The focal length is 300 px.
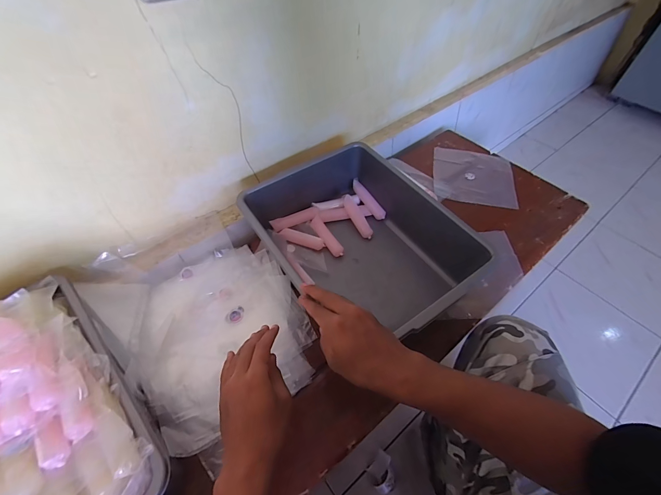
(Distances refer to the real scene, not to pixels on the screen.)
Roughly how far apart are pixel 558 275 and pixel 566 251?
0.101 meters

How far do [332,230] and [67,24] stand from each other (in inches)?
19.34

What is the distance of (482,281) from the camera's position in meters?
0.598

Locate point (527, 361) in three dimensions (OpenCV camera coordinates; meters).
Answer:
(0.261, 0.151, 0.403)

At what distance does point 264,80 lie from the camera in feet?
1.781

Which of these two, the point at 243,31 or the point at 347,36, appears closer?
the point at 243,31

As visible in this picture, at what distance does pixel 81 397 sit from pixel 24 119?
34.8 centimetres

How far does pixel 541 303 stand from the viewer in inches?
34.92

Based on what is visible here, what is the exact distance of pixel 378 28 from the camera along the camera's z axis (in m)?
0.624

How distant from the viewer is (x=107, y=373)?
1.251 ft

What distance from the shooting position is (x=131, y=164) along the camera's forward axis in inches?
19.37

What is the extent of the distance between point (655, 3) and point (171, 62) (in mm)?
1948

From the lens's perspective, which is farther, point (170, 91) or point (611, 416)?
point (611, 416)

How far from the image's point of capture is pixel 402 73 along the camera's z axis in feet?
2.482

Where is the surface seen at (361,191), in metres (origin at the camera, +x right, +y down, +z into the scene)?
(0.071, -0.129, 0.701)

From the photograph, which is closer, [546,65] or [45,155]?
[45,155]

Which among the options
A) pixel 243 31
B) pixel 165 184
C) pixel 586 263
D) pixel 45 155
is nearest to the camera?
pixel 45 155

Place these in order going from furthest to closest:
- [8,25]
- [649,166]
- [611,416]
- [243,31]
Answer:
[649,166] → [611,416] → [243,31] → [8,25]

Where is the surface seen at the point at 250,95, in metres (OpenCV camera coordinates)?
(-0.143, -0.272, 0.543)

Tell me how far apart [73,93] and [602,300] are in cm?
128.3

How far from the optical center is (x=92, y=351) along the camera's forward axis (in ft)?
1.294

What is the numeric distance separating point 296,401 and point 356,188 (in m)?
0.457

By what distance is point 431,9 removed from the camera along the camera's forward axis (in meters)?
0.682
